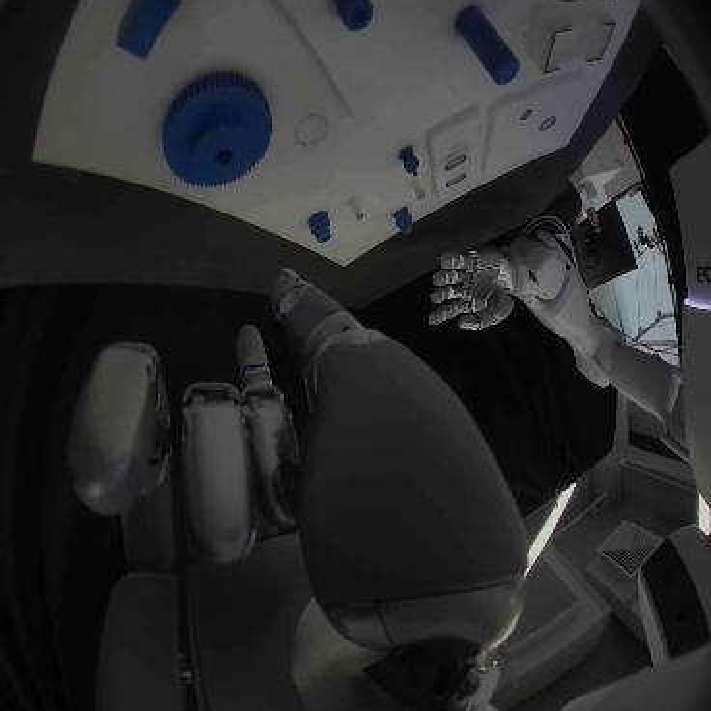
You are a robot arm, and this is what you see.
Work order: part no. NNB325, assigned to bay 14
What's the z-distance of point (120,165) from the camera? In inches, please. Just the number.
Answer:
3.8
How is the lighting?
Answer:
The image is dim overall, with deep shadows and a few brighter patches on the right.
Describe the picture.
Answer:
A robot's hand is seen close up beside a pale board holding blue parts, including a large gear, with another robotic hand and arm to the right.
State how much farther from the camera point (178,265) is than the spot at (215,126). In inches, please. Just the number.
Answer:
4.8
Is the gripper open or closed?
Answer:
The robot hand in the foreground is open, with nothing held in its fingers.
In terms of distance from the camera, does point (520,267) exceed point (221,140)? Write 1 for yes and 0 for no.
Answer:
1
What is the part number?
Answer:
The part number is NNB325.
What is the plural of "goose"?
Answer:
The plural of "goose" is "geese".
